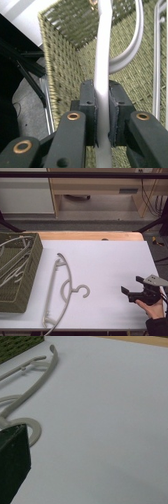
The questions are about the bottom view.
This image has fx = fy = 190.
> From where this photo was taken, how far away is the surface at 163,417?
Measured from the camera, the surface at 163,417 is 25.9 centimeters away.
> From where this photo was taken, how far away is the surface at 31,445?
Measured from the camera, the surface at 31,445 is 26.4 centimeters away.
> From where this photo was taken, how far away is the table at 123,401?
Measured from the camera, the table at 123,401 is 29.8 centimeters away.
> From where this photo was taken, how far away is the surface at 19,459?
Measured from the camera, the surface at 19,459 is 8.3 centimeters away.
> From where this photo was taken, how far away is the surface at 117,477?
Measured from the camera, the surface at 117,477 is 20.8 centimeters away.
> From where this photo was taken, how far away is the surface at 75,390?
Measured from the camera, the surface at 75,390 is 34.2 centimeters away.
